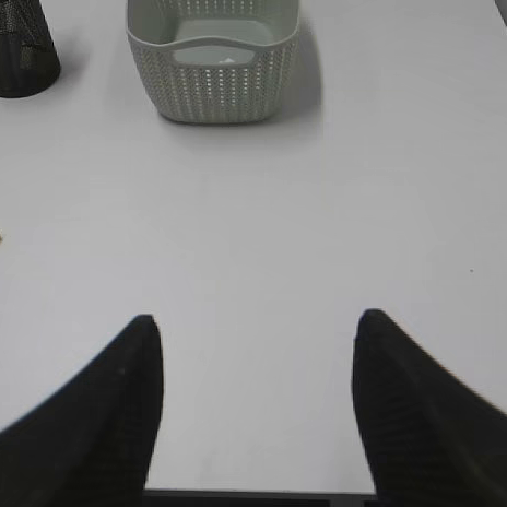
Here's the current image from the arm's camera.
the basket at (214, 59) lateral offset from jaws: Left by 3cm.
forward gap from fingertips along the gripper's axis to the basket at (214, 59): 37cm.
